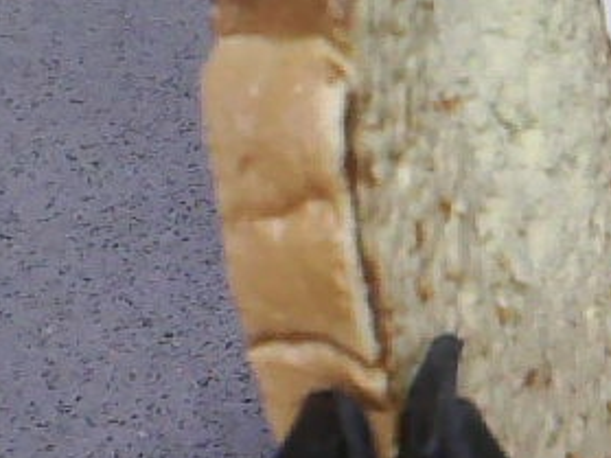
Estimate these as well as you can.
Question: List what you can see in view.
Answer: tan segmented strip, speckled purple-grey surface, mottled pale surface, gripper fingertips

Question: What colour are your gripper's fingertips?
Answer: Your gripper's fingertips are black.

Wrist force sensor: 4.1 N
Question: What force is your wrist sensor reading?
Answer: The wrist sensor reads 4.1 N.

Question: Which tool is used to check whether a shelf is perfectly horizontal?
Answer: a spirit level

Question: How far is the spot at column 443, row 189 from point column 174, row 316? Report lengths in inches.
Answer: Around 10.5 in, point to point.

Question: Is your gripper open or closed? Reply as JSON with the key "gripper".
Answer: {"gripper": "open"}

